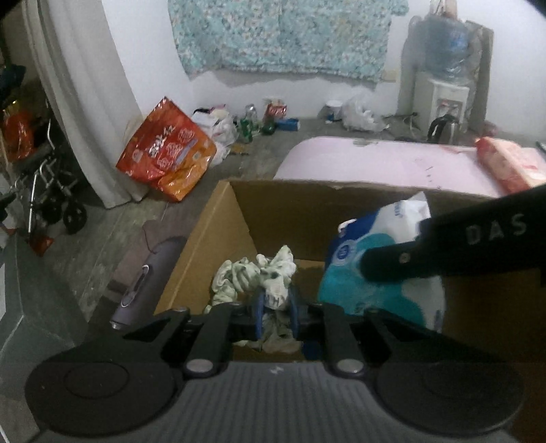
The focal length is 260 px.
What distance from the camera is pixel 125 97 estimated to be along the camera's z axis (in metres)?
0.933

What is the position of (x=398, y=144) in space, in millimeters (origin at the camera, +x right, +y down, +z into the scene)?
(242, -178, 443)

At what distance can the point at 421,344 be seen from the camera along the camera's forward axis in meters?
0.064

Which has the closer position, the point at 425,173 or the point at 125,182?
the point at 425,173

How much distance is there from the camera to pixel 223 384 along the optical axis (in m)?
0.054

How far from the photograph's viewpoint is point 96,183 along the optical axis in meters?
1.194

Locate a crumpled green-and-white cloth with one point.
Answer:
(256, 276)

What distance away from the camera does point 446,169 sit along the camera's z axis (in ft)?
1.232

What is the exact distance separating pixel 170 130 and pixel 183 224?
88.5 cm

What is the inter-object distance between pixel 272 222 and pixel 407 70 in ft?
5.156

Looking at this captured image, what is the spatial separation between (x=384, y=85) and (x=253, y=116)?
857mm

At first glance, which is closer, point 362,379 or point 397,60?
point 362,379

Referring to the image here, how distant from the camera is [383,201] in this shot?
0.202 m

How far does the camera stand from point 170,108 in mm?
1043

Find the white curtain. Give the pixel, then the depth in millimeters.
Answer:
(85, 112), 892 millimeters

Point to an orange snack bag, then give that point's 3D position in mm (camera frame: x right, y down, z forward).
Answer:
(167, 150), at (-529, -412, 1131)

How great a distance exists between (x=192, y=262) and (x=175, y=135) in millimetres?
1160

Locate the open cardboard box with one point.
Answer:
[290, 211]

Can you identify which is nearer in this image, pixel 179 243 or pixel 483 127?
pixel 179 243

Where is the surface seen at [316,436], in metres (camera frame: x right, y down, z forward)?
(0.008, 0.039, 0.038)

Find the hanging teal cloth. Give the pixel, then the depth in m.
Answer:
[283, 34], 1.126 m

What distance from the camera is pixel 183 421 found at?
0.132 ft

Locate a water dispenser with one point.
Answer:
(444,85)
